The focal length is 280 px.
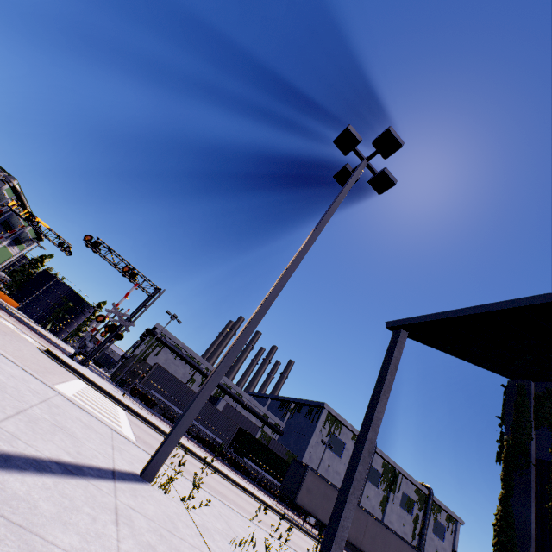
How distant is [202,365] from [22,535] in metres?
51.7

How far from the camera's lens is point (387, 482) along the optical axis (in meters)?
50.8

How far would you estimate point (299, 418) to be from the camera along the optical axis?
51.8 meters

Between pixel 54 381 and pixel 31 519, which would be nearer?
pixel 31 519

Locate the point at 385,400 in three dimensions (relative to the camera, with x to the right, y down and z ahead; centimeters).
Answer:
(242, 277, 613)

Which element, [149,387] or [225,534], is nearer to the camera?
[225,534]

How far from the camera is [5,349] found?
8.02 m

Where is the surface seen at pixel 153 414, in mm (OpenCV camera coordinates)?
(-10861, 12320, 24562)

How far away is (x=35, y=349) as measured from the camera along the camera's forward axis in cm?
1355

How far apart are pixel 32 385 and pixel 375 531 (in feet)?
104

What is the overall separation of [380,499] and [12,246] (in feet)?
289

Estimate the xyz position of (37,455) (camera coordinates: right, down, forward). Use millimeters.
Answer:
(-2035, 1535, 2355)

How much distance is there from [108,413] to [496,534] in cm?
1240

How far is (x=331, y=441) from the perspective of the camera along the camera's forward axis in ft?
156

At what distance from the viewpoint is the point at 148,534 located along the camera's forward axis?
7.84ft

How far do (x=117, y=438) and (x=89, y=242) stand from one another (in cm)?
2495

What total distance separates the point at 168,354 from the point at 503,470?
156ft

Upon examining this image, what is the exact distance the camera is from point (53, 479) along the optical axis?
217cm

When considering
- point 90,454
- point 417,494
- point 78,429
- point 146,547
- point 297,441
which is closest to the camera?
point 146,547

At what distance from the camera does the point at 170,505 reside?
3.55 metres

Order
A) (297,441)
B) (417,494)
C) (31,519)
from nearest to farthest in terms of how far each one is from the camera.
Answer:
(31,519) → (297,441) → (417,494)

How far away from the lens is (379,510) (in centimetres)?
4841

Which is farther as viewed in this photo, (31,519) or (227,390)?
(227,390)
